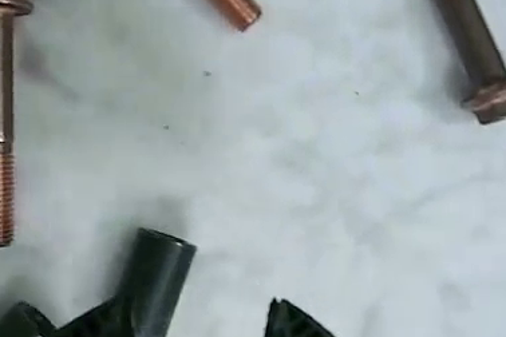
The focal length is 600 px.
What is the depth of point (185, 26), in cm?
16.7
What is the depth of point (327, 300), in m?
0.177
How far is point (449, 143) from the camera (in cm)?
17.7
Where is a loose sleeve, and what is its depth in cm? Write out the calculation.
Position in the image: (163, 288)
Edges: (119, 283), (177, 303)
Size in pixels = √((177 − 119)² + (303 − 283)²) = 61 px
True size ≈ 1.7 cm
Distance = focal length × true size ÷ size in pixels = 600 × 1.7 ÷ 61 = 16.7 cm
